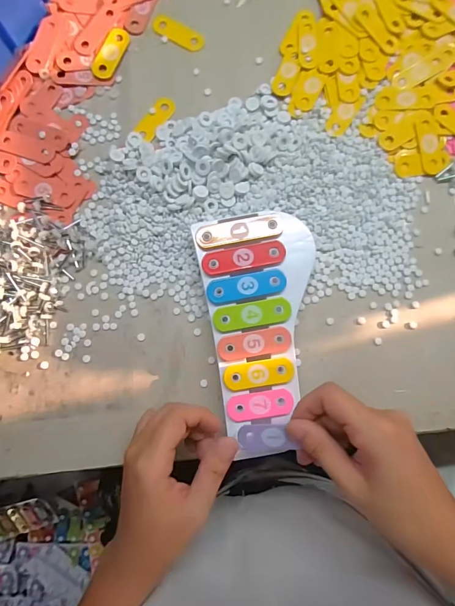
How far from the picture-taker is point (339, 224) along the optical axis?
365mm

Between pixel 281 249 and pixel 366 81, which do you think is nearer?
pixel 281 249

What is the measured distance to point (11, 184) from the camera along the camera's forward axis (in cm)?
37.5

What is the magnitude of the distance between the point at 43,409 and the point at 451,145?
0.51m

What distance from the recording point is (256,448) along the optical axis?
30.6 centimetres

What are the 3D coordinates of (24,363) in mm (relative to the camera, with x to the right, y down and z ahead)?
(-209, 62, 353)

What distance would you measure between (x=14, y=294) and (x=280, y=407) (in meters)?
0.29

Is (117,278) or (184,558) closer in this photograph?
(184,558)

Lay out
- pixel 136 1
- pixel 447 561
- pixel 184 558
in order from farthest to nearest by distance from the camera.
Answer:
pixel 136 1
pixel 184 558
pixel 447 561

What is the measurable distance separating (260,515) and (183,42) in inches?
20.47

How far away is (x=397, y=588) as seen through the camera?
0.25 metres

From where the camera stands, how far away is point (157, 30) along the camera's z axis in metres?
0.40

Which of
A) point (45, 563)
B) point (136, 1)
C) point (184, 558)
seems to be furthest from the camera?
point (45, 563)

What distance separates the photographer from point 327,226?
36.5 centimetres

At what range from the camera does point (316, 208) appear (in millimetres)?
367

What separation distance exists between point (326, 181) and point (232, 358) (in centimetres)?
21.6

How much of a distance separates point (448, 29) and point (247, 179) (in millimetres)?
287

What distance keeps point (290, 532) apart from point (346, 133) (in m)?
0.41

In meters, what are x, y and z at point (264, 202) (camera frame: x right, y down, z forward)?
(0.039, -0.107, 0.366)

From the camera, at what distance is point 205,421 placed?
277 mm

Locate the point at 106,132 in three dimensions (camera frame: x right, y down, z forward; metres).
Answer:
(-0.137, -0.192, 0.387)

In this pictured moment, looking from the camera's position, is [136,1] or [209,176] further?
[136,1]

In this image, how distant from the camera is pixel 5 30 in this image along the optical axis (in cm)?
36.2
